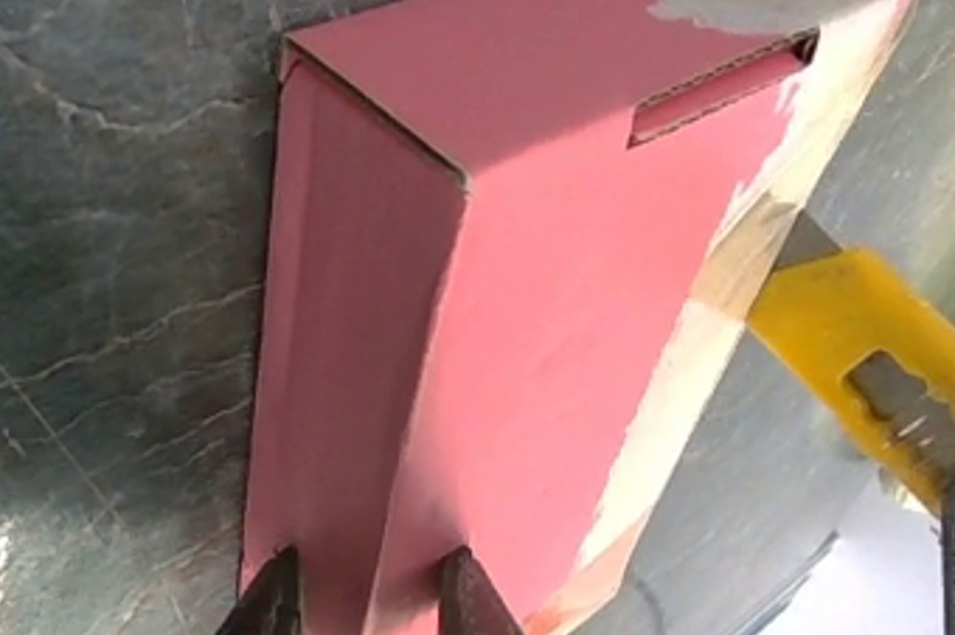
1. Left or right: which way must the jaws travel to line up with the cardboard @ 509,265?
Right.
